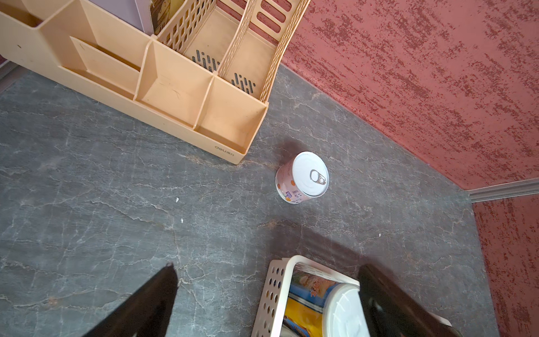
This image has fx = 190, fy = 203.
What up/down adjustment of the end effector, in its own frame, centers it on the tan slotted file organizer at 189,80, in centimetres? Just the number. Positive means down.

-7

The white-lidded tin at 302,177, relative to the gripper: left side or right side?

right

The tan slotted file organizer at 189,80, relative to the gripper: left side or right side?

left

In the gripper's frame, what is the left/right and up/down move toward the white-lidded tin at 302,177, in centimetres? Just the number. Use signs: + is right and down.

[6, 7]

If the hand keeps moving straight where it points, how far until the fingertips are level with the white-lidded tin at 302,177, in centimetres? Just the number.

21

